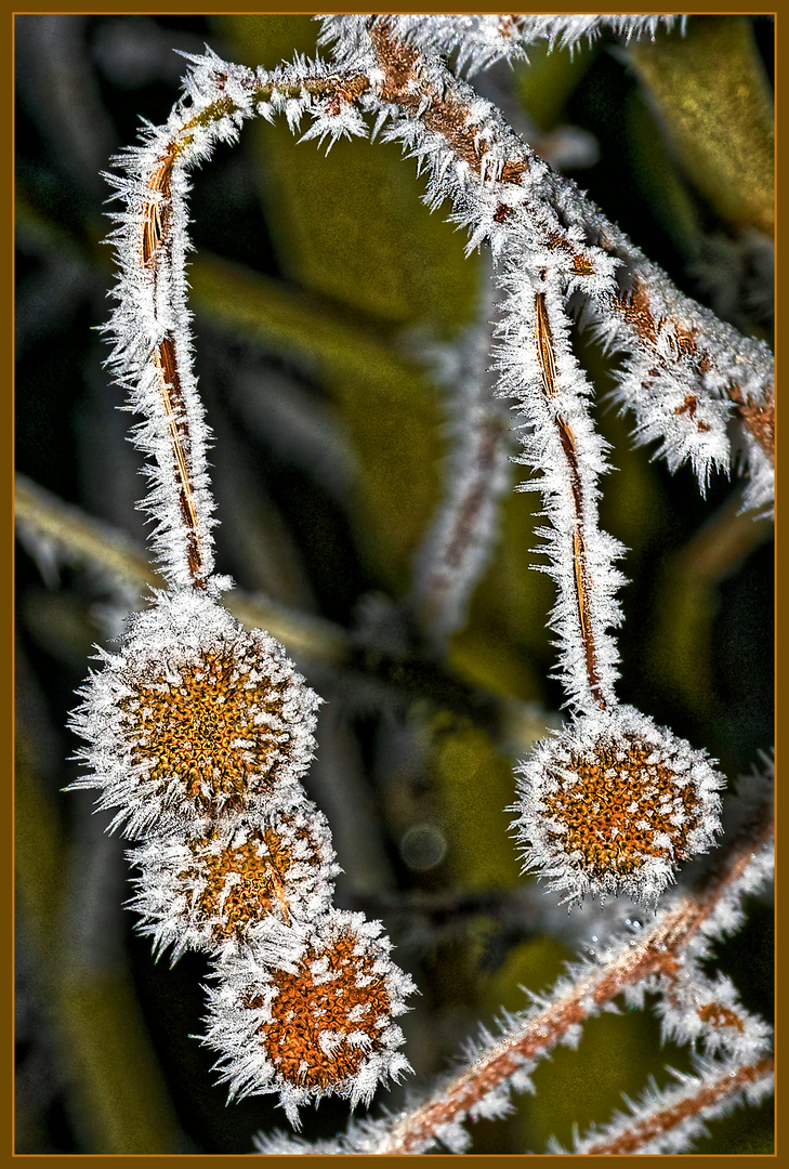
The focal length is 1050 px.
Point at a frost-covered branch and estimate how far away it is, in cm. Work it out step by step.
Pixel: (166, 281)
Opposite edges: (166, 576), (227, 67)
Span in pixels = √((227 − 166)² + (576 − 67)²) = 513 px
Physical span ≈ 6.7 cm
Depth = focal length × physical span ÷ span in pixels = 1050 × 6.7 ÷ 513 = 13.7 cm
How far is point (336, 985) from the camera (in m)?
0.130
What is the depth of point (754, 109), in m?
0.176
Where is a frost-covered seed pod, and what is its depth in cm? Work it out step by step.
Pixel: (193, 718)
Opposite edges: (74, 786), (296, 673)
Span in pixels = √((296 − 74)² + (786 − 673)²) = 249 px
Physical span ≈ 3.0 cm
Depth = focal length × physical span ÷ span in pixels = 1050 × 3.0 ÷ 249 = 12.7 cm
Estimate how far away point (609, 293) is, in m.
0.139
